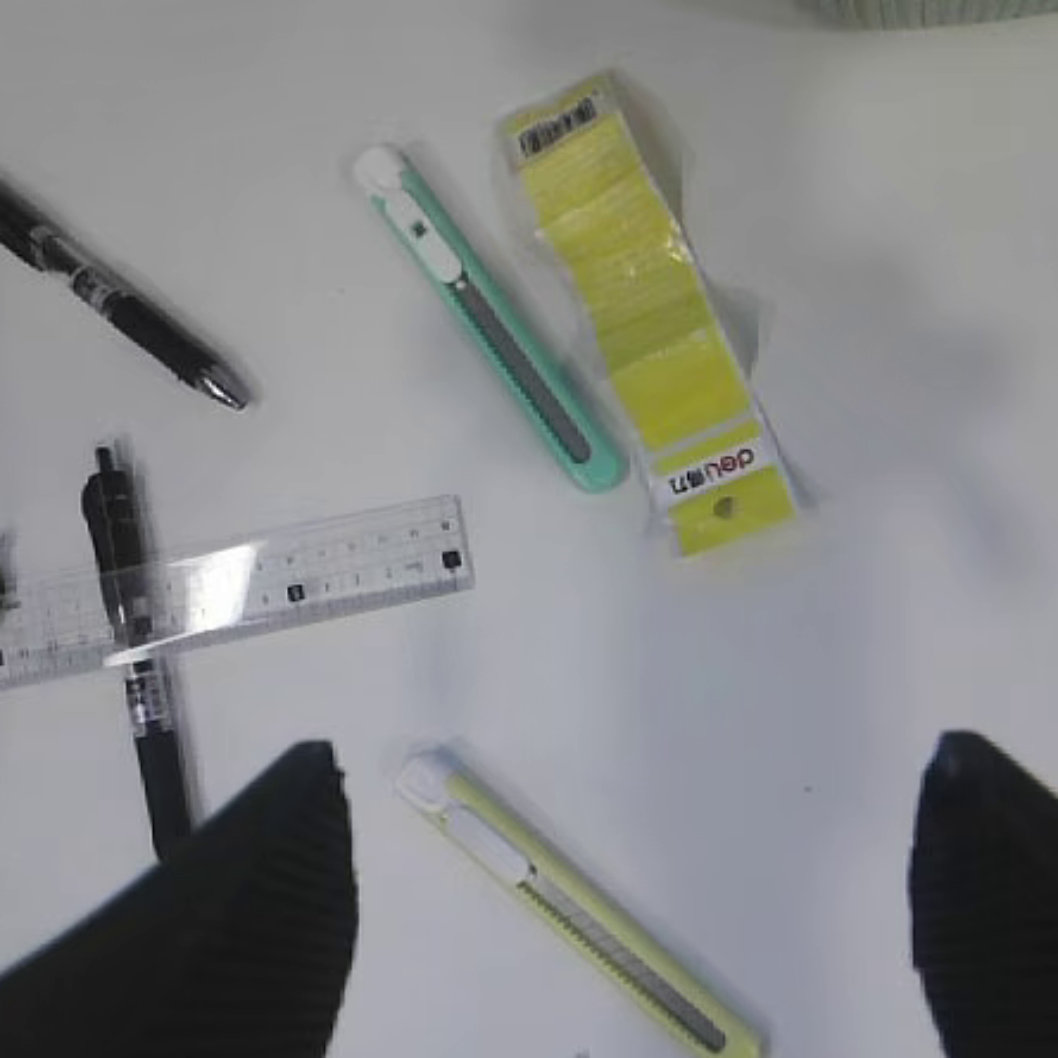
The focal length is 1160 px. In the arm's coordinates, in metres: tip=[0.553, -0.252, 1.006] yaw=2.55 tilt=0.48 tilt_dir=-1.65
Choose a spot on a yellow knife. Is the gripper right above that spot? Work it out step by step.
Yellow knife: at (583, 914)
Where the gripper would land: (800, 604)
Error right in the image: about -0.061 m
Error up in the image: about -0.087 m
Image right, in the arm's axes = (cos(yaw), sin(yaw)) = (cos(2.55), sin(2.55)) = (-0.830, 0.558)
Image up, in the arm's axes = (-sin(yaw), cos(yaw)) = (-0.558, -0.830)
Move = error right * image right + error up * image up = -0.061 * (-0.830, 0.558) + (-0.087) * (-0.558, -0.830) = (0.099, 0.038) m
Target = tip + move = (0.553, -0.252) + (0.099, 0.038) = (0.652, -0.214) m
Distance to move = sqrt(0.099^2 + 0.038^2) = 0.106 m
Lined up (within 0.02 m)? 0.106 >= 0.02, so no
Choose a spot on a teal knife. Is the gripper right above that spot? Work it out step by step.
Teal knife: at (483, 322)
Where the gripper would land: (800, 604)
Error right in the image: about -0.094 m
Error up in the image: about 0.084 m
Image right, in the arm's axes = (cos(yaw), sin(yaw)) = (cos(2.55), sin(2.55)) = (-0.830, 0.558)
Image up, in the arm's axes = (-sin(yaw), cos(yaw)) = (-0.558, -0.830)
Move = error right * image right + error up * image up = -0.094 * (-0.830, 0.558) + 0.084 * (-0.558, -0.830) = (0.031, -0.122) m
Target = tip + move = (0.553, -0.252) + (0.031, -0.122) = (0.584, -0.374) m
Distance to move = sqrt(0.031^2 + (-0.122)^2) = 0.126 m
Lined up (within 0.02 m)? 0.126 >= 0.02, so no
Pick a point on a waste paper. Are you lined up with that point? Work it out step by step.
Waste paper: at (643, 322)
Where the gripper would land: (800, 604)
Error right in the image: about -0.044 m
Error up in the image: about 0.082 m
Image right, in the arm's axes = (cos(yaw), sin(yaw)) = (cos(2.55), sin(2.55)) = (-0.830, 0.558)
Image up, in the arm's axes = (-sin(yaw), cos(yaw)) = (-0.558, -0.830)
Move = error right * image right + error up * image up = -0.044 * (-0.830, 0.558) + 0.082 * (-0.558, -0.830) = (-0.009, -0.093) m
Target = tip + move = (0.553, -0.252) + (-0.009, -0.093) = (0.544, -0.345) m
Distance to move = sqrt((-0.009)^2 + (-0.093)^2) = 0.093 m
Lined up (within 0.02 m)? 0.093 >= 0.02, so no
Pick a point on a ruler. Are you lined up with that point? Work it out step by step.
Ruler: at (224, 586)
Where the gripper would land: (800, 604)
Error right in the image: about -0.179 m
Error up in the image: about 0.005 m
Image right, in the arm's axes = (cos(yaw), sin(yaw)) = (cos(2.55), sin(2.55)) = (-0.830, 0.558)
Image up, in the arm's axes = (-sin(yaw), cos(yaw)) = (-0.558, -0.830)
Move = error right * image right + error up * image up = -0.179 * (-0.830, 0.558) + 0.005 * (-0.558, -0.830) = (0.146, -0.104) m
Target = tip + move = (0.553, -0.252) + (0.146, -0.104) = (0.699, -0.356) m
Distance to move = sqrt(0.146^2 + (-0.104)^2) = 0.179 m
Lined up (within 0.02 m)? 0.179 >= 0.02, so no
